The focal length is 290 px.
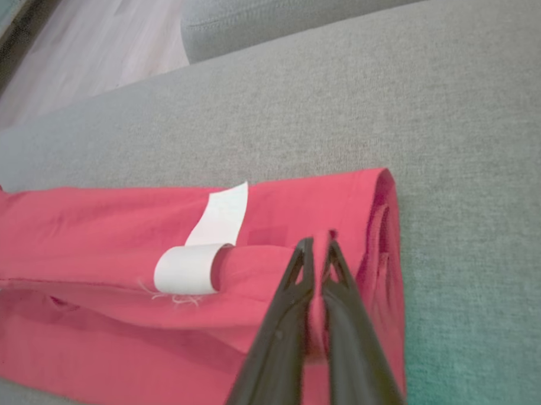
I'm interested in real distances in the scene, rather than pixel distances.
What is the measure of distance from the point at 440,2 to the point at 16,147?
517 millimetres

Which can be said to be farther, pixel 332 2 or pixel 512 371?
pixel 332 2

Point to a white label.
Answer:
(203, 247)

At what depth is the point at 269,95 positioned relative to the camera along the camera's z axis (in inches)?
9.30

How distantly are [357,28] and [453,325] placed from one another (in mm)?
241

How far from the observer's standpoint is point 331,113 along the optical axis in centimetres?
19.7

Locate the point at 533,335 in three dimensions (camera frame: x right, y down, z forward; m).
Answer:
(0.108, 0.055, 0.100)

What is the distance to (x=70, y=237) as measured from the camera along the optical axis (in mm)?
203

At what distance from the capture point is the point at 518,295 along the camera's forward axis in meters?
0.108

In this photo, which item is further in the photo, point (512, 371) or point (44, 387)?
point (44, 387)

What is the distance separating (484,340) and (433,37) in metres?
0.200

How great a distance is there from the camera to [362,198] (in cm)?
12.8

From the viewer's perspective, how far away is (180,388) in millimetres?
148

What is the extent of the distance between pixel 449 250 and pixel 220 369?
12.6 centimetres

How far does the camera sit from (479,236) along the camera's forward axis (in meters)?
0.124

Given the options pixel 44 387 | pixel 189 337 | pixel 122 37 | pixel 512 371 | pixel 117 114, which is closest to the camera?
pixel 512 371

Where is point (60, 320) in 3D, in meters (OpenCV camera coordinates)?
(-0.138, 0.079, 0.204)

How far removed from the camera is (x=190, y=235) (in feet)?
0.519
